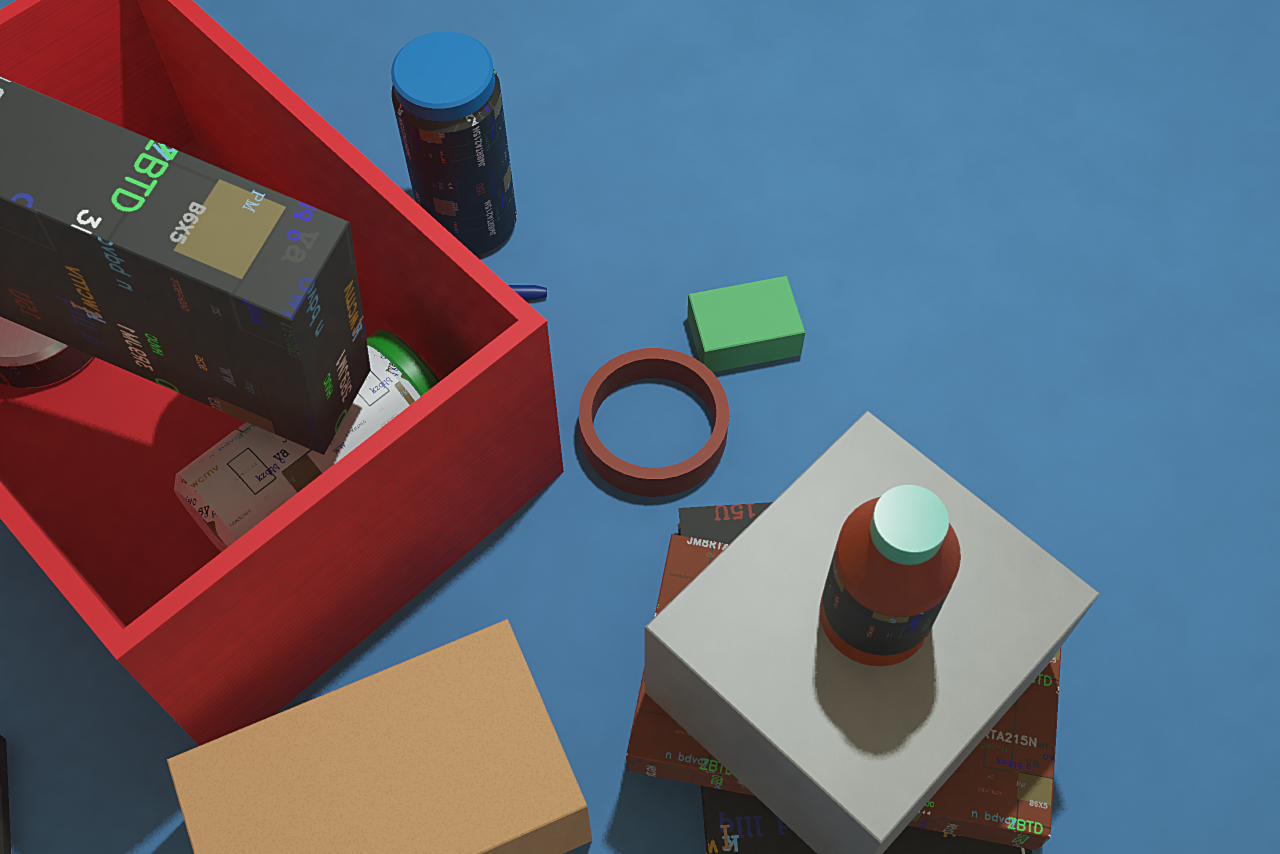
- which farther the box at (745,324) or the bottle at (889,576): the box
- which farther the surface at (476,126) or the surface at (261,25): the surface at (261,25)
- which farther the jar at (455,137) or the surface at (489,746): the jar at (455,137)
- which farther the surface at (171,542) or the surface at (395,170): the surface at (395,170)
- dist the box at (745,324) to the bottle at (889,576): 33.2 centimetres
